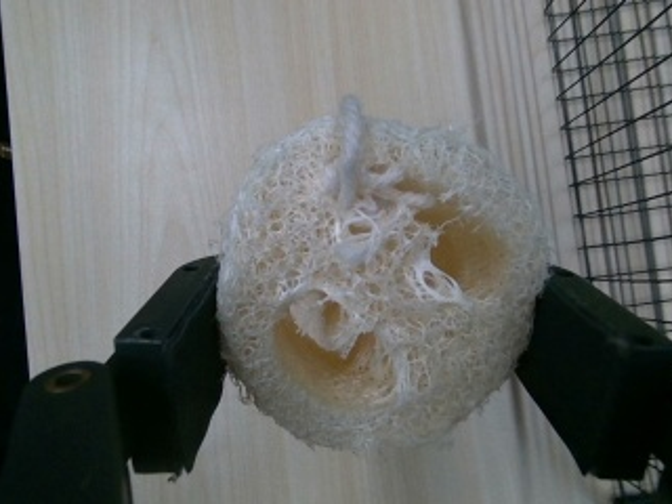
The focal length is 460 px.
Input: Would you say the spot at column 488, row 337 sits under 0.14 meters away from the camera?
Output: yes
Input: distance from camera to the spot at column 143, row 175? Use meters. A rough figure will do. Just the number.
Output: 0.20
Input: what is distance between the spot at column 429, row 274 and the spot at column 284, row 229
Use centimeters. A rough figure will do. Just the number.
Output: 2
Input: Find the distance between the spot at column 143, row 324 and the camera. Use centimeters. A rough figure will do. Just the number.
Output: 7
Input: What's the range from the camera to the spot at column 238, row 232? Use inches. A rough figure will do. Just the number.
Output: 3
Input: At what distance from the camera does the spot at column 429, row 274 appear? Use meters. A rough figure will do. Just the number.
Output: 0.07
